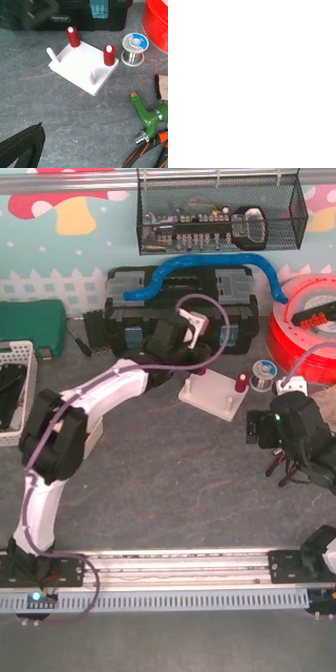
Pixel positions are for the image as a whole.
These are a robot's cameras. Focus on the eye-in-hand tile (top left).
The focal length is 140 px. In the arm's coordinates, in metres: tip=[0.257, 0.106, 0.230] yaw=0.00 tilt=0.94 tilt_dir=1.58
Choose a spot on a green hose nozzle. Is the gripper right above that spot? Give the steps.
Green hose nozzle: at (149, 117)
Where the gripper would land: (107, 145)
Gap right in the image ≈ 0.091 m
Gap up in the image ≈ 0.054 m
Image right, in the arm's axes = (cos(yaw), sin(yaw)) = (cos(0.00), sin(0.00)) = (1.000, 0.000)
Image up, in the arm's axes = (-sin(yaw), cos(yaw)) = (0.000, 1.000)
Move = gap right * image right + gap up * image up = 0.091 * (1.000, 0.000) + 0.054 * (0.000, 1.000) = (0.091, 0.054) m
Target = tip + move = (0.257, 0.106) + (0.091, 0.054) = (0.348, 0.160) m
Distance to move = sqrt(0.091^2 + 0.054^2) = 0.106 m
Lined up (within 0.02 m)? 0.106 >= 0.02, so no
